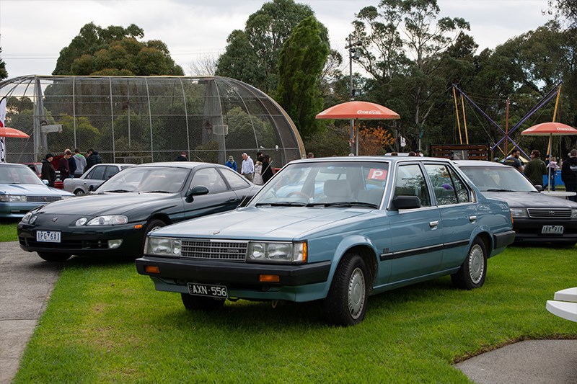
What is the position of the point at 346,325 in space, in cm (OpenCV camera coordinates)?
(48, 111, 577)

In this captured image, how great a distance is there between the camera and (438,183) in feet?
24.6

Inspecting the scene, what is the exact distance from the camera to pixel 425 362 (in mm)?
4871

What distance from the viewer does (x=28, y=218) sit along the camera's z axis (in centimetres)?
932

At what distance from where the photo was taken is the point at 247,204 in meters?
7.10

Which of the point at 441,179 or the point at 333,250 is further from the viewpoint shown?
the point at 441,179

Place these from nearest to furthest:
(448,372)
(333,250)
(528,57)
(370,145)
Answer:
(448,372) < (333,250) < (370,145) < (528,57)

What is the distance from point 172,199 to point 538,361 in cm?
616

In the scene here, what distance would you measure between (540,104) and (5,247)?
36.1 meters

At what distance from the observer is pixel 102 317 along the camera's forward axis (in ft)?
20.9

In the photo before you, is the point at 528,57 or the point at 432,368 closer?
the point at 432,368

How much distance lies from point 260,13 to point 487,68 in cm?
2172

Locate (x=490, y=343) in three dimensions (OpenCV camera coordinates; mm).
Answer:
(1597, 1195, 5457)

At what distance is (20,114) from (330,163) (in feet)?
84.8

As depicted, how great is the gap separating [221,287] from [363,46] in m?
60.4

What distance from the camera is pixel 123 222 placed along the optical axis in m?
9.24

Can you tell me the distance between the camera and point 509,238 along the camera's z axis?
8453 millimetres

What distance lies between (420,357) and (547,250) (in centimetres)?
727

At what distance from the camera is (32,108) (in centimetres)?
3000

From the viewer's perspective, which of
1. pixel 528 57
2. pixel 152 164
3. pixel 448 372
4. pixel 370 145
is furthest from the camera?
pixel 528 57

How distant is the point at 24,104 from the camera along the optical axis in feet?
98.5

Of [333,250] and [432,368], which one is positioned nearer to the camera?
[432,368]

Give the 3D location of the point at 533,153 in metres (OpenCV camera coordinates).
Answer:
(6.19, -0.97, 17.47)
